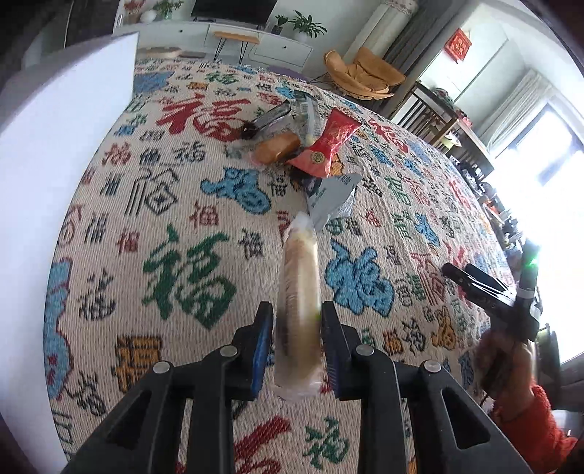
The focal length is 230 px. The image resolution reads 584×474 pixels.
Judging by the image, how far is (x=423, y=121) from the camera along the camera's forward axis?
5.429 ft

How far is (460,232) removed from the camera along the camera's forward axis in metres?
0.353

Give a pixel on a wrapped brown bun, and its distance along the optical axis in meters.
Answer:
(276, 148), 0.202 meters

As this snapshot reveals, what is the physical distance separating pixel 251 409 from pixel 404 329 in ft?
0.485

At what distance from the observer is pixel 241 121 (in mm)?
233

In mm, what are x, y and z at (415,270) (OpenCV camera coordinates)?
(133, 22, 223)

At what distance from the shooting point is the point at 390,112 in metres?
1.963

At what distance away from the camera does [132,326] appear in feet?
0.331

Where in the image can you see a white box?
[62, 164]

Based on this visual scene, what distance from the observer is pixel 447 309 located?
0.714 feet

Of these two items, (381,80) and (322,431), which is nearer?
(322,431)

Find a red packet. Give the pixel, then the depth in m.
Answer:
(329, 146), 0.208 m

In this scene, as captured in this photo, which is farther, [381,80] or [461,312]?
[381,80]

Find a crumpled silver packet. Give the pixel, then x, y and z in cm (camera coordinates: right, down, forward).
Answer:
(330, 199), at (3.0, -4.3, 18.5)

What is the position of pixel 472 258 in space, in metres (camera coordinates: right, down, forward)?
(0.338, 0.015, 0.331)

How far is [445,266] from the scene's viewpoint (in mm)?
250

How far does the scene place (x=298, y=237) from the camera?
136 mm

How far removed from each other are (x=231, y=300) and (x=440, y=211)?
377 mm

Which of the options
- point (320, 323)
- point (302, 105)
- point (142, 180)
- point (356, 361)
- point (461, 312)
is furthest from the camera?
point (302, 105)

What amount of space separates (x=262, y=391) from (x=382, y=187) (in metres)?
0.279

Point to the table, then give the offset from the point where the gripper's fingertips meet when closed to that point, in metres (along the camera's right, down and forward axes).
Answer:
(183, 219), offset (-0.081, -0.058, 0.016)

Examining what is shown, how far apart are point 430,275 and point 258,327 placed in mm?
230
